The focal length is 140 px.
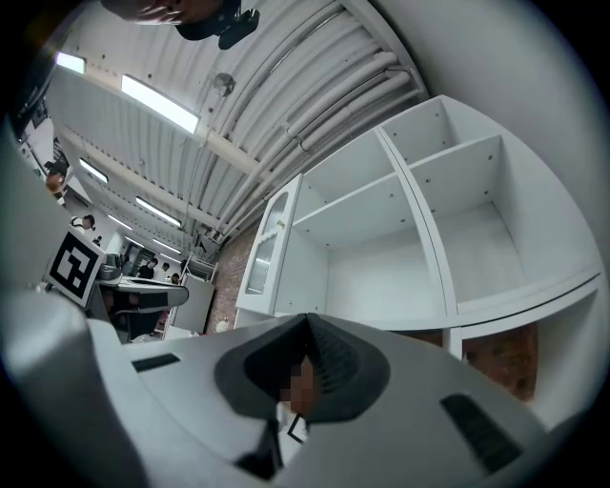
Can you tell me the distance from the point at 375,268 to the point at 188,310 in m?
2.78

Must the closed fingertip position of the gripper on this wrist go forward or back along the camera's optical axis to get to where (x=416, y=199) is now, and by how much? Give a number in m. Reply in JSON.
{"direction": "forward", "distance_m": 0.128}

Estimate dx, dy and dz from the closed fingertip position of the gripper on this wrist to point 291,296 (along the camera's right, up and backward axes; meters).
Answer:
(-0.045, -0.124, -0.349)

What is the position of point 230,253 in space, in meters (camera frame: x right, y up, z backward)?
(-1.523, -0.196, -2.659)

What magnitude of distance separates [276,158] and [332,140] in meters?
0.68

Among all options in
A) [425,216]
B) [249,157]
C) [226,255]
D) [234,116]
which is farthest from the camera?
[226,255]

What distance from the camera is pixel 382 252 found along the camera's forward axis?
1.609 ft

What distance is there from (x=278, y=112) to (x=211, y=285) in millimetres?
2790

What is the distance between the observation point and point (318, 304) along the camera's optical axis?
0.54m

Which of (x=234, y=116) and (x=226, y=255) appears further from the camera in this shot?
(x=226, y=255)

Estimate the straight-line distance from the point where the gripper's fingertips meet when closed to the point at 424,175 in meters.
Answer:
0.40

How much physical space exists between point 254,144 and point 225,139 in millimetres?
391

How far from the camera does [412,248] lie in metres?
0.41

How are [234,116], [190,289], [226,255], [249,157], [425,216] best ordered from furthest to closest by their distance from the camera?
[226,255] > [190,289] > [249,157] > [234,116] > [425,216]

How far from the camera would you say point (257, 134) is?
1.41 meters

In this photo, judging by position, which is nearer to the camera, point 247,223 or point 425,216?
point 425,216

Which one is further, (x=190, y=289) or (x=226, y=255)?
(x=226, y=255)

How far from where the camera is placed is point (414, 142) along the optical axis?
16.74 inches

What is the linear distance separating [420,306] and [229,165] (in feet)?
8.06

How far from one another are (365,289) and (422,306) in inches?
7.71

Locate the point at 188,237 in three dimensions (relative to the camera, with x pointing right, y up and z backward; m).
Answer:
(-3.594, 0.164, -3.644)

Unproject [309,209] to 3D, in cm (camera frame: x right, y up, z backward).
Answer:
(1.1, 15.8, -65.8)

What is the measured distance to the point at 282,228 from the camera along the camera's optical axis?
550 mm

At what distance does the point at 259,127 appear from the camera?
1.33 metres

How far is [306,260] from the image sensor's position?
55.5 centimetres

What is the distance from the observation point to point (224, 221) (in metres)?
2.49

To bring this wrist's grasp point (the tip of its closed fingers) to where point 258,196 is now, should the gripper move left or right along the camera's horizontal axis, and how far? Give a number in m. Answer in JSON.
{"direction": "left", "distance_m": 0.617}
